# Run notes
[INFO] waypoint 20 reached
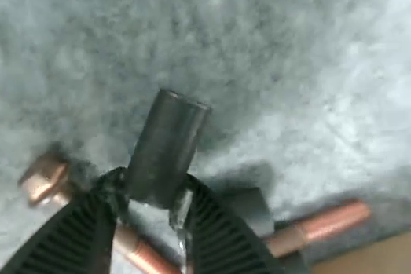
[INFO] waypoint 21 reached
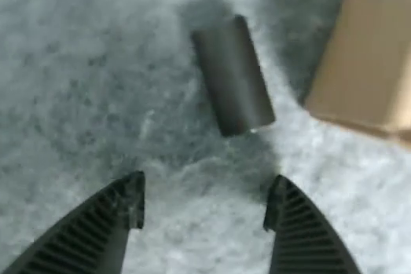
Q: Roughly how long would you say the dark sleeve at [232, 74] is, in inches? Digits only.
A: 1.3
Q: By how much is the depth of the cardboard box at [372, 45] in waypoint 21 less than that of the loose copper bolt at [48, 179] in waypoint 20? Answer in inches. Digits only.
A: 1.0
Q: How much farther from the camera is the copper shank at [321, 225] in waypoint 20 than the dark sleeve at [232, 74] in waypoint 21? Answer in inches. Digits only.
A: 1.2
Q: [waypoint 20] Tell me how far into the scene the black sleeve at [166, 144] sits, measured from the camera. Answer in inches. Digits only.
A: 4.2
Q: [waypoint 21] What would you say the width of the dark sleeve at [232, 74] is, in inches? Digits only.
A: 0.7
